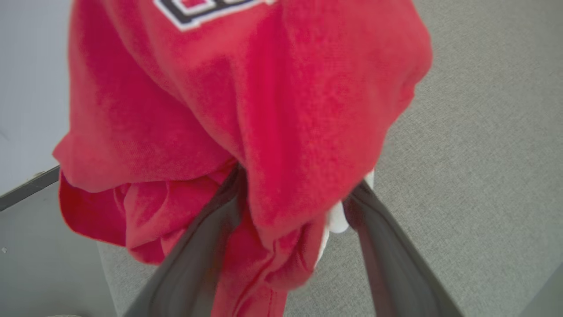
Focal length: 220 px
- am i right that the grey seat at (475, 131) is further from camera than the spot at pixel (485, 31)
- No
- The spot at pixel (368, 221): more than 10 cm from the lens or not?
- No
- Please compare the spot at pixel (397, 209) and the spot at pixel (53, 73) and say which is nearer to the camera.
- The spot at pixel (397, 209)
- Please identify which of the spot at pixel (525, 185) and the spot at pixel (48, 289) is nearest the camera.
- The spot at pixel (525, 185)
